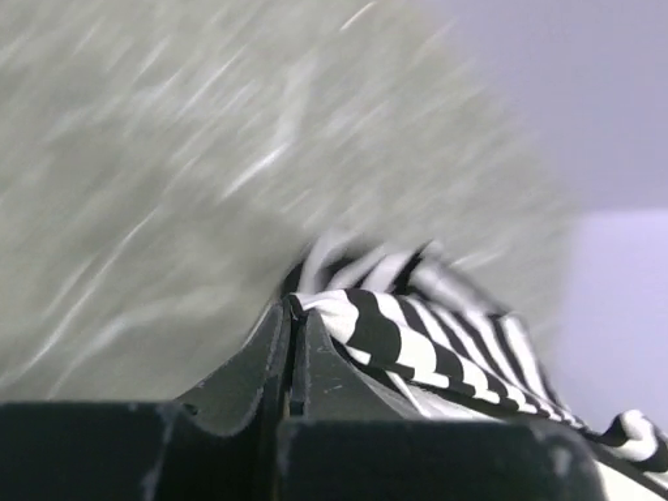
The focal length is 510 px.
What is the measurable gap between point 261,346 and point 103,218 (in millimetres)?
264

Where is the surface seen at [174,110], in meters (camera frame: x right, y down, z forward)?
(-0.116, -0.102, 0.367)

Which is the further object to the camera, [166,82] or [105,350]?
[166,82]

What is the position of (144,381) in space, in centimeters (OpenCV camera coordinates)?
(-13.2, 9.1, 35.0)

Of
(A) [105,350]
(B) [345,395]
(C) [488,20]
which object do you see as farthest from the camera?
(C) [488,20]

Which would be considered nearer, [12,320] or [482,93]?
[12,320]

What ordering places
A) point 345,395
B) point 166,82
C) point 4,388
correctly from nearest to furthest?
point 345,395, point 4,388, point 166,82

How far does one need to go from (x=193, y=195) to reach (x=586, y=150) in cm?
60.0

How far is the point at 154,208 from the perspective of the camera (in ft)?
1.169

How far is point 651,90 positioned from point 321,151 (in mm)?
414

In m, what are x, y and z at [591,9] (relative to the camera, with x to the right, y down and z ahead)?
(0.262, -0.245, 0.524)

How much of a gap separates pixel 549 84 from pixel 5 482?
70.7cm

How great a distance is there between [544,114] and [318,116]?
373 mm

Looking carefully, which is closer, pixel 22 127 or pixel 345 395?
pixel 345 395

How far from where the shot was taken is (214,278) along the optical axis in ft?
1.287

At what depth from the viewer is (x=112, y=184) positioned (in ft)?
1.098

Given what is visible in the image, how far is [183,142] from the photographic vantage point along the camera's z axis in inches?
14.69

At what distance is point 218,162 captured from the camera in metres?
0.395

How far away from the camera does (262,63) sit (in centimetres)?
42.7

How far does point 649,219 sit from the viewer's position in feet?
2.825

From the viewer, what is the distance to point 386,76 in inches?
21.66

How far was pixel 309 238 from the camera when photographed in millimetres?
466

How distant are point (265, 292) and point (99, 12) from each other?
0.236 meters
